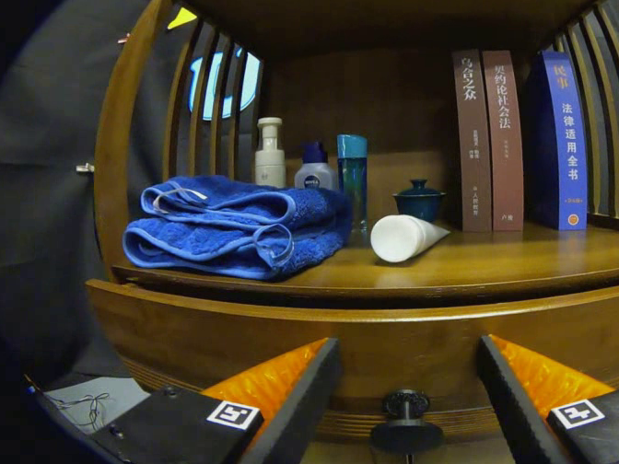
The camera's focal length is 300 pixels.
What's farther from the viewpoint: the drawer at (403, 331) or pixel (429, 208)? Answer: pixel (429, 208)
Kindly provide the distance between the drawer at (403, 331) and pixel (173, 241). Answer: 7.5 inches
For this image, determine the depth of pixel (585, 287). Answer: 4.9 inches
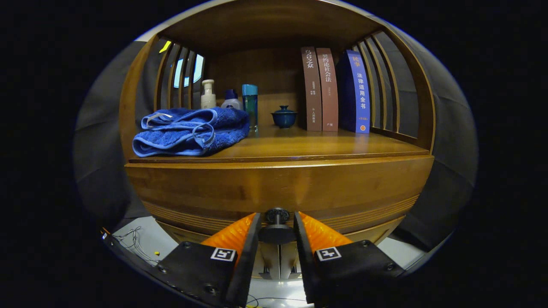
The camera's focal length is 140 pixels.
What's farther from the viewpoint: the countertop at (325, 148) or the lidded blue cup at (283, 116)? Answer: the lidded blue cup
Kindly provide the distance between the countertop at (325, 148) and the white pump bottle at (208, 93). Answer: 14.3 inches
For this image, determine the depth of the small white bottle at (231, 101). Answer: 13.5 inches
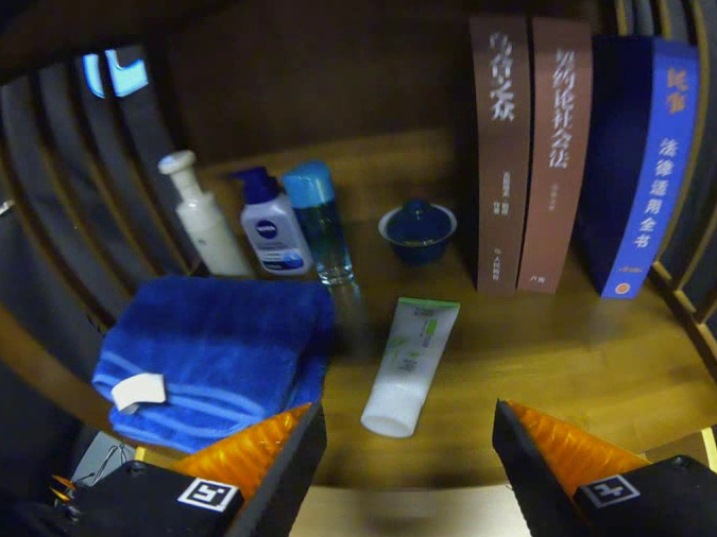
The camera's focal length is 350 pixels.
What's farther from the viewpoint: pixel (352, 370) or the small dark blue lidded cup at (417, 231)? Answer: the small dark blue lidded cup at (417, 231)
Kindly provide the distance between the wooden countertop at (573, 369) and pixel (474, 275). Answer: 5.3 inches
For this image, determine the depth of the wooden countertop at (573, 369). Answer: 8.0 inches
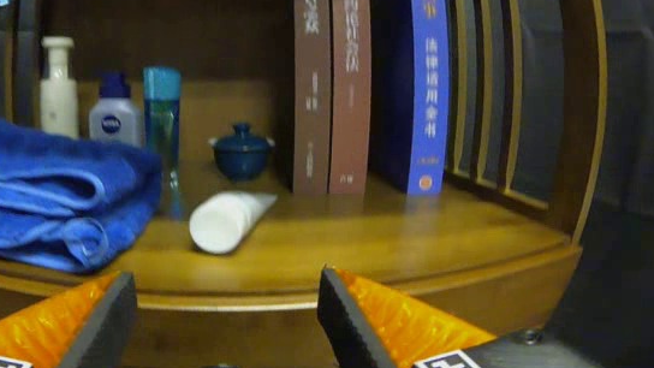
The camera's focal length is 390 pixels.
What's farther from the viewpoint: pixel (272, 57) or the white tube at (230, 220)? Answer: pixel (272, 57)
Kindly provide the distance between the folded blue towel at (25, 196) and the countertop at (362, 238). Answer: 9.4 inches
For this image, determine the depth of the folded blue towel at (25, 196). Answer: 7.7 inches
